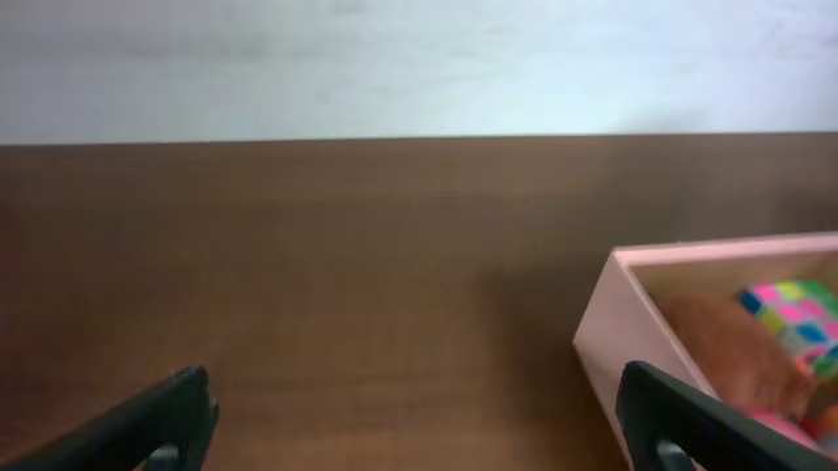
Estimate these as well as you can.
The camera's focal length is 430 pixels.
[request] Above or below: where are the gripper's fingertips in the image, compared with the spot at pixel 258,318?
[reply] below
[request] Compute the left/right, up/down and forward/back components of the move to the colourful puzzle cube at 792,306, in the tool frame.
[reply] right by 0.270 meters; down by 0.107 meters; forward by 0.180 meters
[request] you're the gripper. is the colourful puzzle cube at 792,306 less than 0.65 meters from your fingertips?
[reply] yes
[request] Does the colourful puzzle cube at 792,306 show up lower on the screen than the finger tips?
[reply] no
